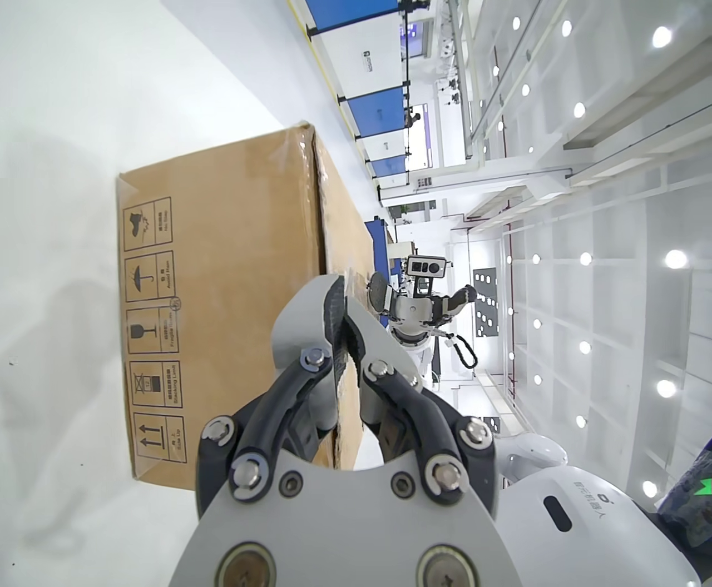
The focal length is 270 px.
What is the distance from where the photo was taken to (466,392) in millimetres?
7026

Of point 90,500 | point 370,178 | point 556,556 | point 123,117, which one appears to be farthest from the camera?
point 370,178

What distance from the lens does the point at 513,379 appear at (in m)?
6.934

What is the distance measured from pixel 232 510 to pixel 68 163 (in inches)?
9.30

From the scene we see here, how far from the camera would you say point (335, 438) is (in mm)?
154

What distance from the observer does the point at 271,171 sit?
163mm

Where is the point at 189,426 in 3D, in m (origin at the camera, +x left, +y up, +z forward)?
(0.105, -0.085, 0.174)

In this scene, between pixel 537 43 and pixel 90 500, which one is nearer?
pixel 90 500

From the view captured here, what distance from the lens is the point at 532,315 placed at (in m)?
5.976

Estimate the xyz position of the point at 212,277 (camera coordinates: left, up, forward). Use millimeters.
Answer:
(86, 15, 172)

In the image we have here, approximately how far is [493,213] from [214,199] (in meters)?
8.031

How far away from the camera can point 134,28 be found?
0.673 feet

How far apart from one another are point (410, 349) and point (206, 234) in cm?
38.6

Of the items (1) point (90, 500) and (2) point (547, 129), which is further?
(2) point (547, 129)

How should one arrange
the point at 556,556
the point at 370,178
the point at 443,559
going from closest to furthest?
the point at 443,559 < the point at 556,556 < the point at 370,178

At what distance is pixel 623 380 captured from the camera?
12.489 ft

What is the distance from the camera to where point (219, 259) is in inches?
6.72

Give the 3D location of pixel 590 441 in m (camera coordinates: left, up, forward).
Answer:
(-4.484, -2.580, 4.528)

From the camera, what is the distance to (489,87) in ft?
17.713

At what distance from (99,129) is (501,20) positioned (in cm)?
762.3

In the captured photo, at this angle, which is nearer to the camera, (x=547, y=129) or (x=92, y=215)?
(x=92, y=215)

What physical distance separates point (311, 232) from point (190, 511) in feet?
0.926

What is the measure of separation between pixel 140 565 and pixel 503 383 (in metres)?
8.449
